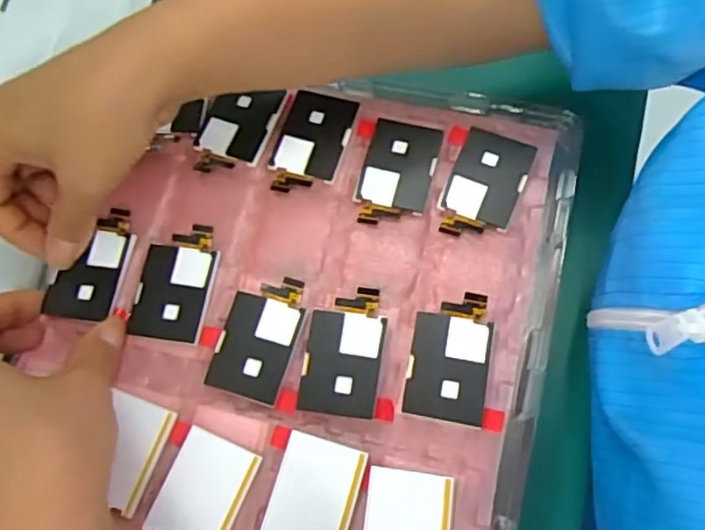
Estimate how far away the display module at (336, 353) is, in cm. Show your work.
Opposite edges: (358, 288), (339, 416)
Physical span ≈ 5.8 cm
Span in the image = √((358 − 339)² + (416 − 288)²) = 129 px
Focal length ≈ 610 px
Depth = focal length × physical span ÷ span in the image = 610 × 5.8 ÷ 129 = 27.4 cm
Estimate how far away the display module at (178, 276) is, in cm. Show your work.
Opposite edges: (194, 224), (163, 340)
Physical span ≈ 5.8 cm
Span in the image = √((194 − 163)² + (340 − 224)²) = 120 px
Depth = focal length × physical span ÷ span in the image = 610 × 5.8 ÷ 120 = 29.5 cm
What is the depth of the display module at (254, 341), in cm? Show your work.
Opposite edges: (286, 277), (244, 397)
Physical span ≈ 5.9 cm
Span in the image = √((286 − 244)² + (397 − 277)²) = 127 px
Depth = focal length × physical span ÷ span in the image = 610 × 5.9 ÷ 127 = 28.3 cm
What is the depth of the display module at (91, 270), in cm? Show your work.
Opposite edges: (113, 208), (71, 319)
Physical span ≈ 5.8 cm
Span in the image = √((113 − 71)² + (319 − 208)²) = 119 px
Depth = focal length × physical span ÷ span in the image = 610 × 5.8 ÷ 119 = 29.7 cm
